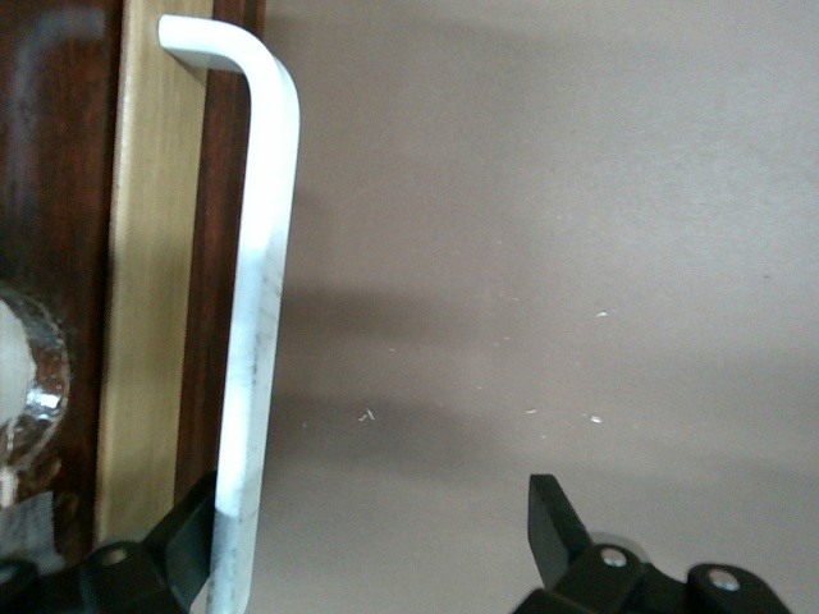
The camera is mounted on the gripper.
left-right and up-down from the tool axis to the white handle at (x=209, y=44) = 0.040 m left and 0.132 m up
